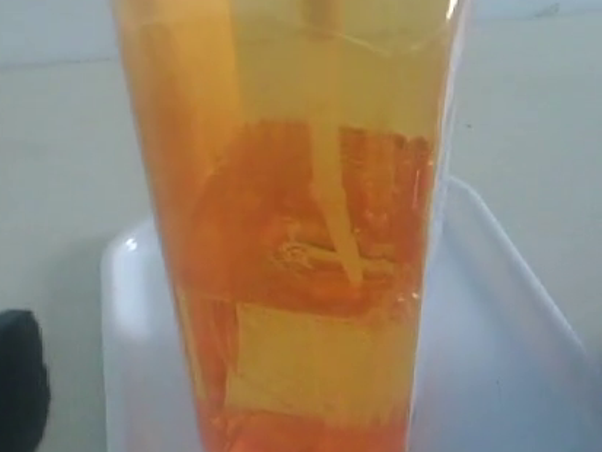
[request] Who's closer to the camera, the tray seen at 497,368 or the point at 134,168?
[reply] The tray seen at 497,368
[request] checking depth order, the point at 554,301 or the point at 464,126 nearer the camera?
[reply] The point at 554,301
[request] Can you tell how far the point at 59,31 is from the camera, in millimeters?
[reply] Approx. 530 millimetres
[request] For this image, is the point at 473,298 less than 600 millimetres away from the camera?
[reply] Yep
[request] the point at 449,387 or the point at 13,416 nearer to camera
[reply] The point at 13,416
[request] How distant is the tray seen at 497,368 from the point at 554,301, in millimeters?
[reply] Approx. 53 millimetres
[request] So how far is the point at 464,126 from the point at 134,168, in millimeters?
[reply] Approx. 216 millimetres
